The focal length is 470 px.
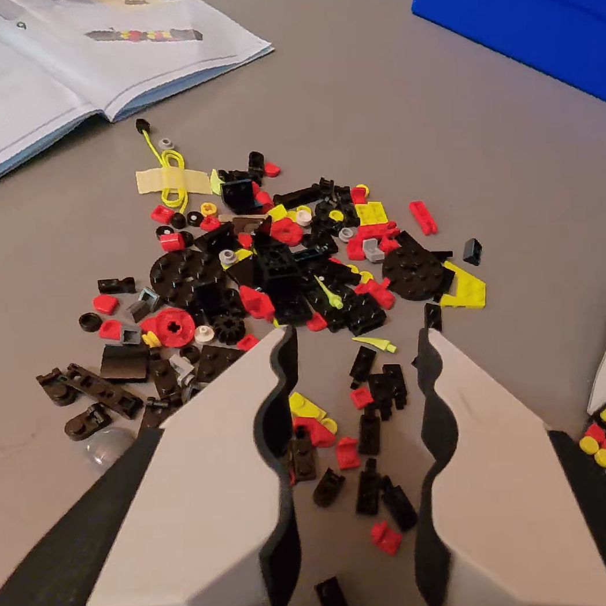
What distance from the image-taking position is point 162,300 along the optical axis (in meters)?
0.212

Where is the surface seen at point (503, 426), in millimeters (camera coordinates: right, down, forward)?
(41, 25, 88)

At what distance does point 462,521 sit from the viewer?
0.067m

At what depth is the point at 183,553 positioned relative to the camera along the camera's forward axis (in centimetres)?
6.7

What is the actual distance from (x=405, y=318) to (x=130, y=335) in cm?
12.3

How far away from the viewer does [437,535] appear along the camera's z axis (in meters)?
0.065

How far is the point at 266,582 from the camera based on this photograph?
0.065m

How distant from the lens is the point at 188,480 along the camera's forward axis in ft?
0.266

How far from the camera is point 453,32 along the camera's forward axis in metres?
0.429

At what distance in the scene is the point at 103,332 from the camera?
0.649ft

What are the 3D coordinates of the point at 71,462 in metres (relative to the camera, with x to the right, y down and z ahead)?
(-0.079, 0.057, 0.167)

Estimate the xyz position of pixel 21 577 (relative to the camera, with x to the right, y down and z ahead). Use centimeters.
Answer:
(-4.0, 4.0, 6.7)

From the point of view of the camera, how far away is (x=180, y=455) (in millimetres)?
87
